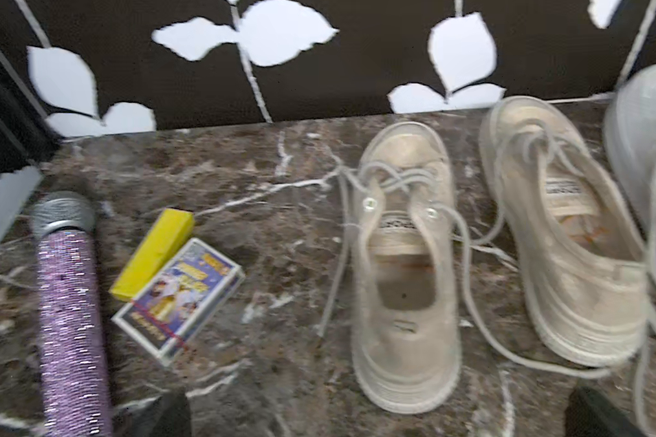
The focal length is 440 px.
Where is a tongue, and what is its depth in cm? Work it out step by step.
Position in the image: (396, 236)
Edges: (372, 233), (419, 232)
Apparent size = √((419 - 372)² + (233 - 232)²) = 47 px
True size ≈ 3.4 cm
Distance = focal length · true size / apparent size = 440 · 3.4 / 47 = 31.8 cm
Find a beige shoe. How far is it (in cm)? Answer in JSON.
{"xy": [598, 296], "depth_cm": 28.6}
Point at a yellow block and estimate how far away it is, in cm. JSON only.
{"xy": [167, 236], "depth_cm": 41.5}
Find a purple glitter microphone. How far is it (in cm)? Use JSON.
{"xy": [76, 420], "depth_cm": 28.9}
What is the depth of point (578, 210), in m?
0.355
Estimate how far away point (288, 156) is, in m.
0.496
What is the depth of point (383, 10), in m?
0.464
